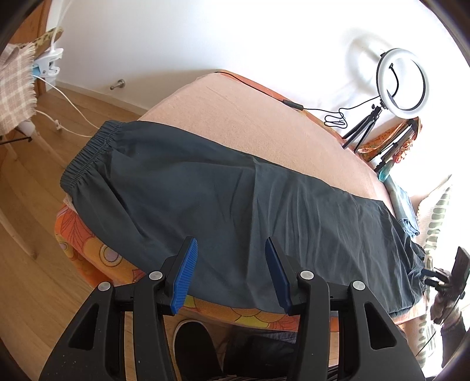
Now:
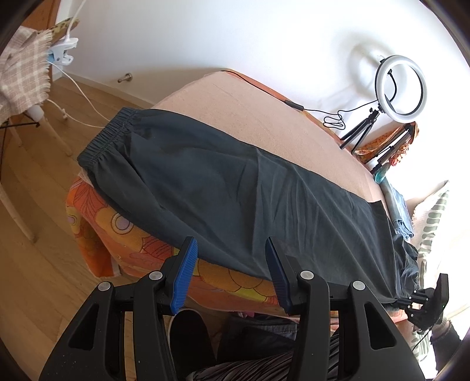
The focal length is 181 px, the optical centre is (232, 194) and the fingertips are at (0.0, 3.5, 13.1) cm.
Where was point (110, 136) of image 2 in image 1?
[90, 155]
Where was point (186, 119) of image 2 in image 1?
[175, 130]
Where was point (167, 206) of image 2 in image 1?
[153, 233]
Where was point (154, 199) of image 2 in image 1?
[135, 229]
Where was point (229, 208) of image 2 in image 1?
[222, 228]
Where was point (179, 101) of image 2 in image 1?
[169, 109]
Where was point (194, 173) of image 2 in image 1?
[184, 193]
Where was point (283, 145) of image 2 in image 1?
[283, 151]
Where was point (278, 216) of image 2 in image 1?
[277, 232]
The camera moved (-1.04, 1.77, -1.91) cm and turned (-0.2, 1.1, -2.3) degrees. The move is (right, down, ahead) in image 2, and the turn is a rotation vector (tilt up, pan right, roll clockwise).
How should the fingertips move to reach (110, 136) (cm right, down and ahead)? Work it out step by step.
Same point in image 1: (90, 155)
Lens distortion: too large to triangulate
Estimated depth ≈ 15.7 cm
Right of the camera ≈ -13.3 cm
Down from the camera ≈ -6.4 cm
Offset = (right, down, depth) - fingertips = (-13.3, -6.4, 15.7) - (0.0, 3.5, 13.1) = (-13.3, -9.9, 2.6) cm
Between the fingers? no
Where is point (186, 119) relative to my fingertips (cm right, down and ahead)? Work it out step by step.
Same point in image 1: (175, 130)
Lens distortion: too large to triangulate
Estimated depth ≈ 21.3 cm
Right of the camera ≈ -5.8 cm
Down from the camera ≈ -9.7 cm
Offset = (right, down, depth) - fingertips = (-5.8, -9.7, 21.3) - (0.0, 3.5, 13.1) = (-5.8, -13.2, 8.2) cm
Between the fingers? no
